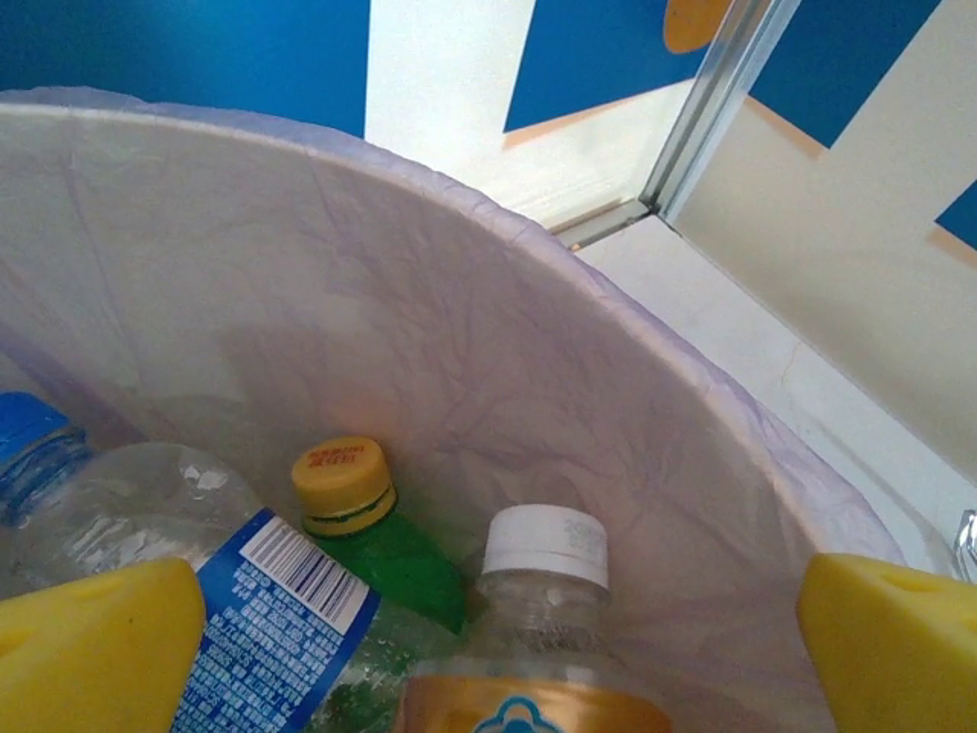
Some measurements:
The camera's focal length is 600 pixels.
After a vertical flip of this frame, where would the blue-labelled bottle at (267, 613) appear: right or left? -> left
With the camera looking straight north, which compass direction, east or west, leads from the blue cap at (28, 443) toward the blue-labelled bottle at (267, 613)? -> east
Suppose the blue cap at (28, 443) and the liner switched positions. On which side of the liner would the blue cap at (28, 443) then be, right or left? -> right
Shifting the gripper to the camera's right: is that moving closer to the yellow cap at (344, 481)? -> no
